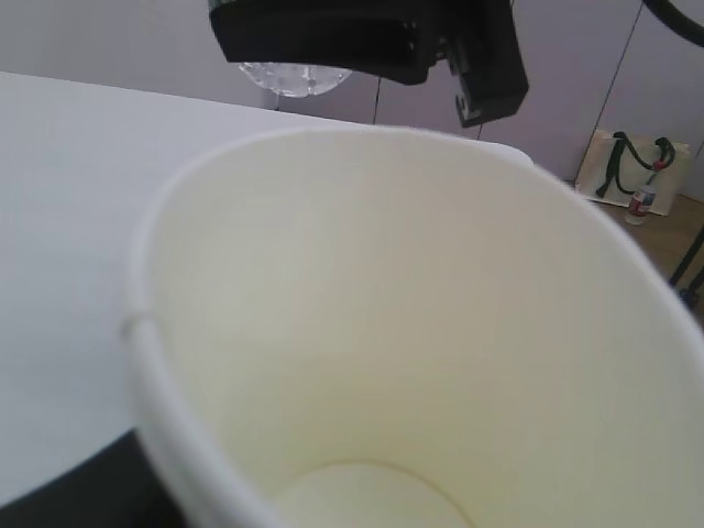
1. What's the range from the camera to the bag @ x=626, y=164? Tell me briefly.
Somewhere near 1833 mm.
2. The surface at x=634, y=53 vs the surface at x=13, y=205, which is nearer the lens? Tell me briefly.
Should be the surface at x=13, y=205.
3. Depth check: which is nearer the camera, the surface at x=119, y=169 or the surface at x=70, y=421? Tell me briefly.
The surface at x=70, y=421 is nearer.
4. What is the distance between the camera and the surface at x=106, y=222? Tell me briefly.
Around 311 mm.
